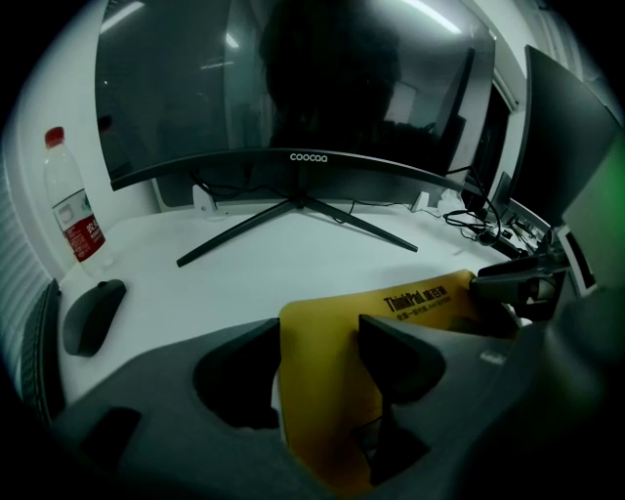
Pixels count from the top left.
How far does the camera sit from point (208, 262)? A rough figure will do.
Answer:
0.15 m
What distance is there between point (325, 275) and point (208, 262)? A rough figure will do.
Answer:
0.14 m
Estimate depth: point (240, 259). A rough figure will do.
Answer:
0.16 m
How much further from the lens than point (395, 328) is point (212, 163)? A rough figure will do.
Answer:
0.07 m
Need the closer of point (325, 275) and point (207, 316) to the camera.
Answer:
point (207, 316)
